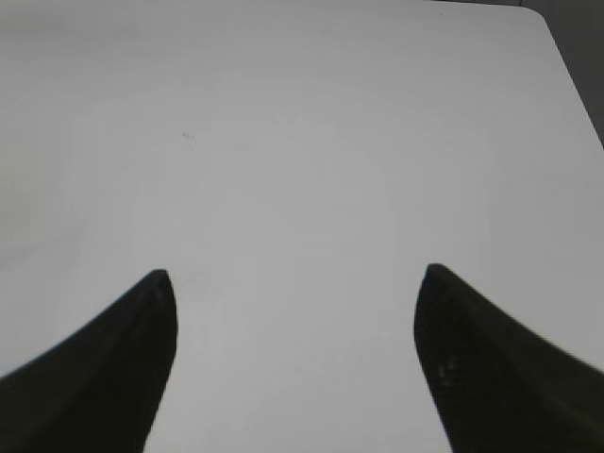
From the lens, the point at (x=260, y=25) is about 56.8cm away.
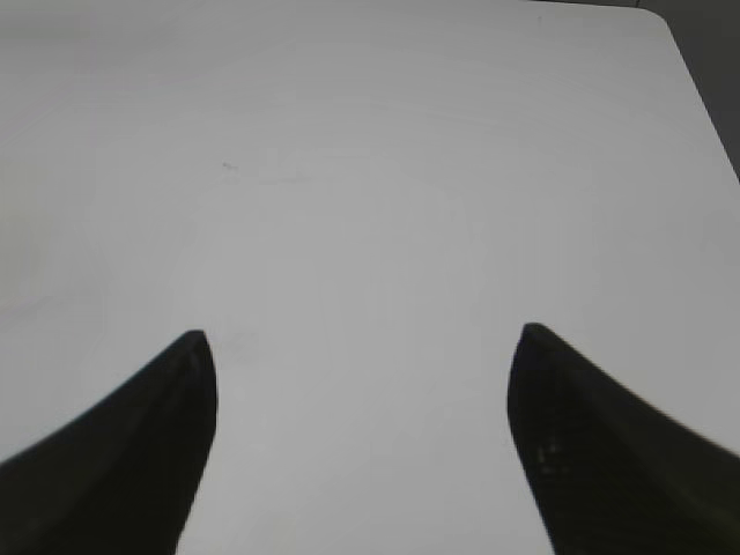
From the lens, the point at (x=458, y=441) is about 31.7cm away.
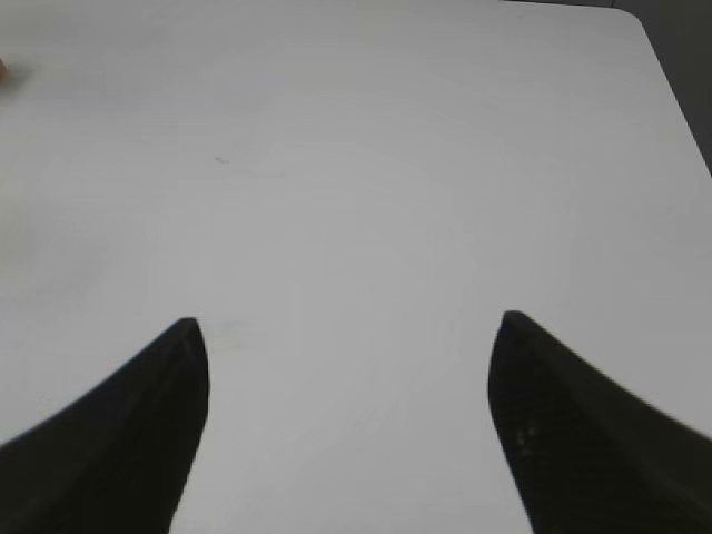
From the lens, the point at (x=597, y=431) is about 7.6cm away.
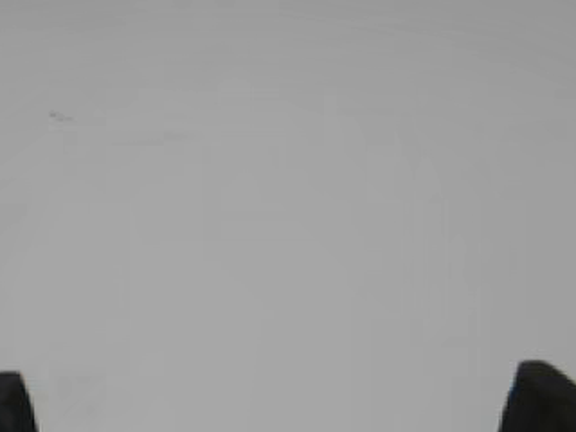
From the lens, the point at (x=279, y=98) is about 46.2cm away.
